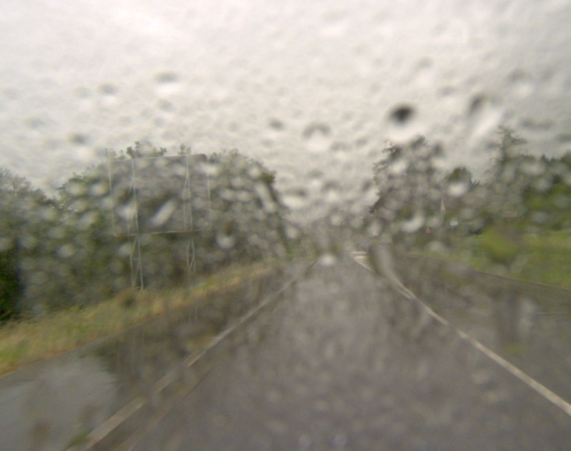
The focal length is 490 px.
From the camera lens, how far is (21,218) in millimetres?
28231

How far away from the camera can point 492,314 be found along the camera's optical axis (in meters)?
9.20

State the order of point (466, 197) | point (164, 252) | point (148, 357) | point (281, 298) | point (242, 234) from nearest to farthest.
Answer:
1. point (148, 357)
2. point (281, 298)
3. point (164, 252)
4. point (242, 234)
5. point (466, 197)

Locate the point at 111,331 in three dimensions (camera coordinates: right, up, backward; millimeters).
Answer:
(-3002, -1891, -8859)

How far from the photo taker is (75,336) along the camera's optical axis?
8739 millimetres

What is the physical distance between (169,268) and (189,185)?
24.8m

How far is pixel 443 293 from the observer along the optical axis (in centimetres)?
1229

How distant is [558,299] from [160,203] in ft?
44.2

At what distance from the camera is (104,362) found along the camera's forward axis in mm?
7004

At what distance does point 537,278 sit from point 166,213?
41.7 ft

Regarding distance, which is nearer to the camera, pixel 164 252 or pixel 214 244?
pixel 164 252

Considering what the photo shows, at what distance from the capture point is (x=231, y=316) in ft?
34.6

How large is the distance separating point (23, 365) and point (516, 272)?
14.6 meters

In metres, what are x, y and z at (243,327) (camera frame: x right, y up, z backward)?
(-0.73, -1.94, -9.24)

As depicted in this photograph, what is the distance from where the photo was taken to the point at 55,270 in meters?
27.8

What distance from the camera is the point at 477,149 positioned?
32.8 m

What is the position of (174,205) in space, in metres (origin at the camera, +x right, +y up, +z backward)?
(-3.88, 0.69, -18.15)

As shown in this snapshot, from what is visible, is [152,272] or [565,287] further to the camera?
[152,272]

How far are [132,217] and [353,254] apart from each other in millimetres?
30343

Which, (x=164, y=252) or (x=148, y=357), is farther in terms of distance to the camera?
(x=164, y=252)

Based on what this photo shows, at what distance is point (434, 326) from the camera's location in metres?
7.91

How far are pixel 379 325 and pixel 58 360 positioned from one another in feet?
16.0

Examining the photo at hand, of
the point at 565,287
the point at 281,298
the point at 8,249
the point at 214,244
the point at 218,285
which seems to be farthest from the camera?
the point at 214,244
